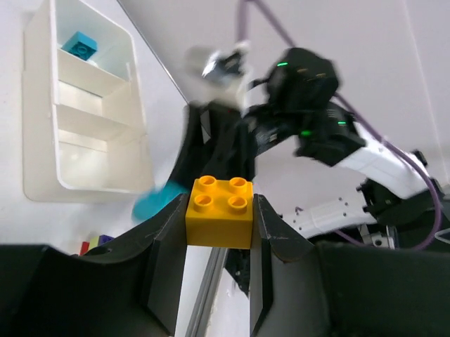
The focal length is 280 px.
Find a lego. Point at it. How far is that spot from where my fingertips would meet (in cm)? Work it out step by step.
Where the fingertips would meet: at (213, 201), depth ≈ 14.9 cm
Lego: at (219, 213), depth ≈ 12.7 cm
Forward = object depth - fingertip depth = 12.7 - 14.9 = -2.2 cm
Right of the fingertips ≈ 0.4 cm
Down from the fingertips ≈ 0.3 cm
Distance = √(forward² + right² + down²) = √((-2.2)² + 0.4² + 0.3²) = 2.3 cm
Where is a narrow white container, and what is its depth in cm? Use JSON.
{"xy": [86, 154], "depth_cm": 43.3}
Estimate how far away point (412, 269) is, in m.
0.033
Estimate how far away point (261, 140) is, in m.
0.327
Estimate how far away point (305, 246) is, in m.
0.079
